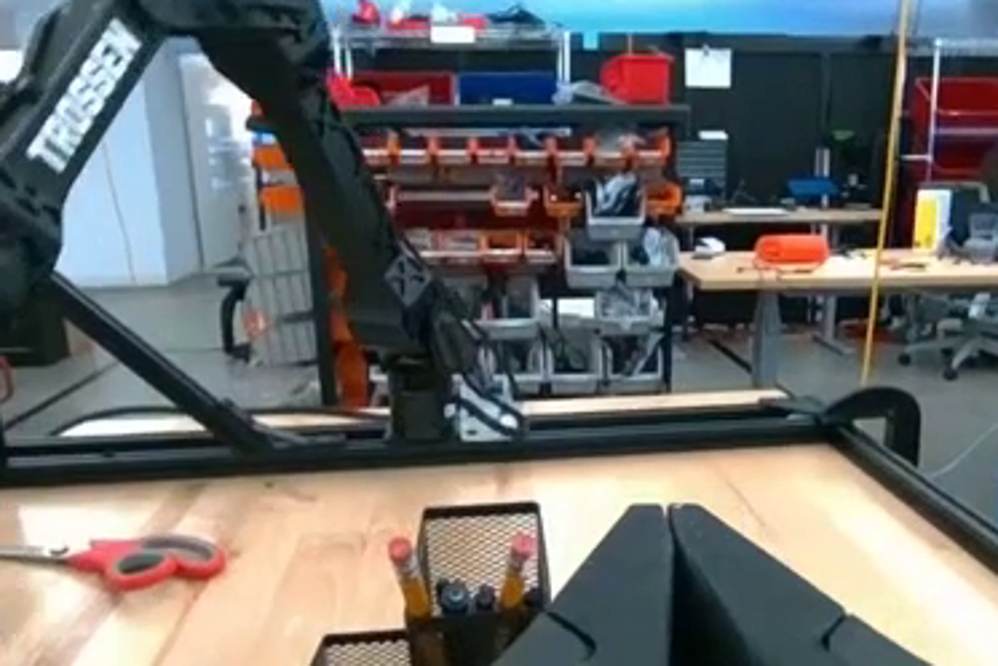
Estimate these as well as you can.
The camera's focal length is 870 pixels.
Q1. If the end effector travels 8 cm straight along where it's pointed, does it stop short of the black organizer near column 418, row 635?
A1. yep

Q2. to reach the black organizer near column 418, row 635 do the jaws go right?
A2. nope

